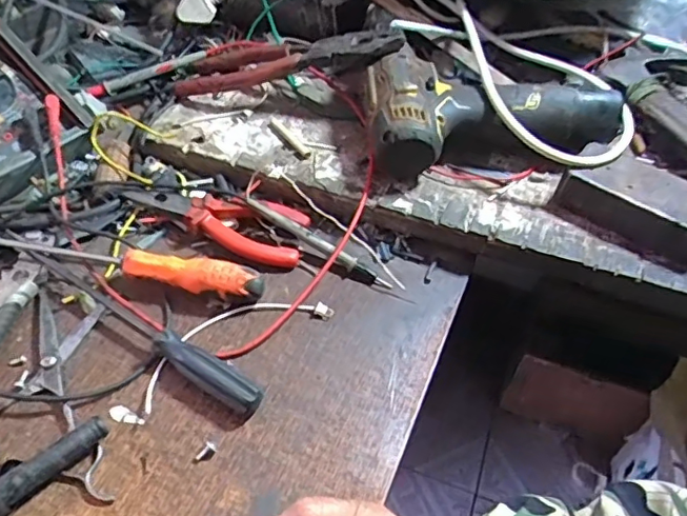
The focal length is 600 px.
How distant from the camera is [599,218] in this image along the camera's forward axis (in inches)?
17.79

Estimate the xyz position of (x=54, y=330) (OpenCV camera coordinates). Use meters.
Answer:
(-0.186, 0.046, 0.384)

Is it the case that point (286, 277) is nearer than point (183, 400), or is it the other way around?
point (183, 400)

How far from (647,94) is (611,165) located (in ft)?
0.396

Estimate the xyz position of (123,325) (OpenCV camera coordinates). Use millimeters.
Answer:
(-145, 45, 395)

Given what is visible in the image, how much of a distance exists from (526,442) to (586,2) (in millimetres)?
925

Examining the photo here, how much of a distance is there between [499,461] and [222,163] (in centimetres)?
97.5

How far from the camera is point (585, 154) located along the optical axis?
1.474ft

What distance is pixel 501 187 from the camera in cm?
46.8

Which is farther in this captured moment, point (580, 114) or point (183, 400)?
point (580, 114)

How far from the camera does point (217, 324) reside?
1.324 feet

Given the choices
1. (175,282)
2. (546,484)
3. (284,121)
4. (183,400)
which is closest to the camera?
(183,400)

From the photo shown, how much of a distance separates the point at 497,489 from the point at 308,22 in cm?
97.9

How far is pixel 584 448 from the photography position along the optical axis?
1403mm

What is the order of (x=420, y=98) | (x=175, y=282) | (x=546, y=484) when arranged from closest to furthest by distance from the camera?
(x=175, y=282) → (x=420, y=98) → (x=546, y=484)

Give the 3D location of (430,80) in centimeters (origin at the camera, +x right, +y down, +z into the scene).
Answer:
(7.1, -14.4, 48.5)

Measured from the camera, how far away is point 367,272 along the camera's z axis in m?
0.441

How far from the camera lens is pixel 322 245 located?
444 mm

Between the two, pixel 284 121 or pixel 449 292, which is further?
pixel 284 121

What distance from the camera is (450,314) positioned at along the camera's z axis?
0.423 meters

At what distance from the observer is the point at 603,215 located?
17.56 inches

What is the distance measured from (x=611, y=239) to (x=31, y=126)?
444 millimetres

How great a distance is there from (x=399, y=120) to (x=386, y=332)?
0.154 meters
